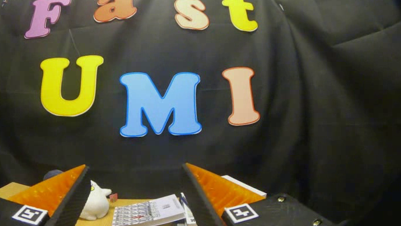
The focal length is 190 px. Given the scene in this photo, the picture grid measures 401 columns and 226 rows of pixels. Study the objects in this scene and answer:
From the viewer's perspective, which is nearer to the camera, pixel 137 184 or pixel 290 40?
pixel 137 184

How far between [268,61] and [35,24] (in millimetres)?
1289

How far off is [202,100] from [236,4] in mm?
695

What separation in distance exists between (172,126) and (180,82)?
22.3 cm

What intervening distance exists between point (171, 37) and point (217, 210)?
879 mm

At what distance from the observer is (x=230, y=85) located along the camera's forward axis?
2.939 ft

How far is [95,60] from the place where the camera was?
2.380ft

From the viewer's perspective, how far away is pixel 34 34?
62.6 centimetres

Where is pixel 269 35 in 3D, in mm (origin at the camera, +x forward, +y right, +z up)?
(974, 430, 472)

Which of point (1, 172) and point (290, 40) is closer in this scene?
point (1, 172)

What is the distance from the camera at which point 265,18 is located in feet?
3.25

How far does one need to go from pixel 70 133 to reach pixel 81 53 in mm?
436

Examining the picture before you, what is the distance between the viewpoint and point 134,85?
0.77 m

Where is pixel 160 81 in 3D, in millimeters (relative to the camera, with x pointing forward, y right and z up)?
(804, -171, 157)

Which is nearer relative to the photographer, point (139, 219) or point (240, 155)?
point (139, 219)

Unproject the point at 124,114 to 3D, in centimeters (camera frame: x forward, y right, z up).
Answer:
(75.8, -31.7, -1.4)

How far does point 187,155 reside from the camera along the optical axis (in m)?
0.83

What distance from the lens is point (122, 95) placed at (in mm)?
757

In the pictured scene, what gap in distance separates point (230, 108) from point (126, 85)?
484 mm

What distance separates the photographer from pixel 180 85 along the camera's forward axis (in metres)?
0.83

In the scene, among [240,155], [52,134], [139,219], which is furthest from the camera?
[240,155]

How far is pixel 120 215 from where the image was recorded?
1.777ft

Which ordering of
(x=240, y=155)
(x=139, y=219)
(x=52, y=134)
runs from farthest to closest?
(x=240, y=155) > (x=52, y=134) > (x=139, y=219)
